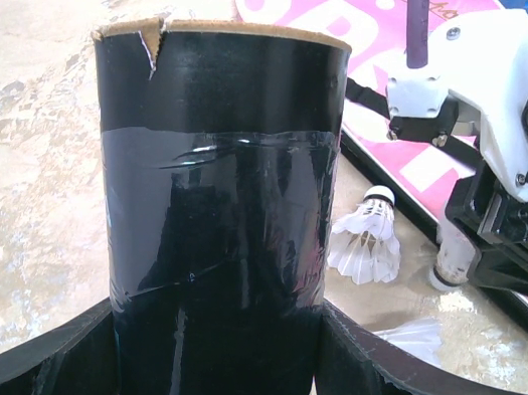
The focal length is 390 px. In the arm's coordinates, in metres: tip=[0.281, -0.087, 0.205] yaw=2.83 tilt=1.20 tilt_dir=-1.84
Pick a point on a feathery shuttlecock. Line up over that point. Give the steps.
Feathery shuttlecock: at (363, 242)
Where the gripper would land: (220, 303)
Offset right in the image ≈ 0.097 m
Offset up in the image ≈ 0.086 m
Image right, in the arm's axes = (cos(yaw), sin(yaw)) = (cos(2.83), sin(2.83)) = (-0.952, 0.307)
Image up, in the arm's axes = (-sin(yaw), cos(yaw)) = (-0.307, -0.952)
Move = offset right × image right + offset up × image up = 0.097 × (-0.952, 0.307) + 0.086 × (-0.307, -0.952) = (-0.119, -0.052) m
New position = tip + move = (0.281, -0.087) + (-0.119, -0.052) = (0.162, -0.139) m
Length of the move = √((-0.119)² + (-0.052)²) = 0.130 m
Lined up to begin with (within 0.02 m)? 0.130 ≥ 0.02, so no
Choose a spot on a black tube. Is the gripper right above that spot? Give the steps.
Black tube: at (222, 114)
Where the gripper would land: (220, 303)
Offset right in the image ≈ 0.012 m
Offset up in the image ≈ 0.023 m
Image right, in the arm's axes = (cos(yaw), sin(yaw)) = (cos(2.83), sin(2.83)) = (-0.952, 0.307)
Image up, in the arm's axes = (-sin(yaw), cos(yaw)) = (-0.307, -0.952)
Move = offset right × image right + offset up × image up = 0.012 × (-0.952, 0.307) + 0.023 × (-0.307, -0.952) = (-0.018, -0.018) m
New position = tip + move = (0.281, -0.087) + (-0.018, -0.018) = (0.263, -0.105) m
Length of the move = √((-0.018)² + (-0.018)²) = 0.025 m
Lined up (within 0.02 m)? 0.025 ≥ 0.02, so no
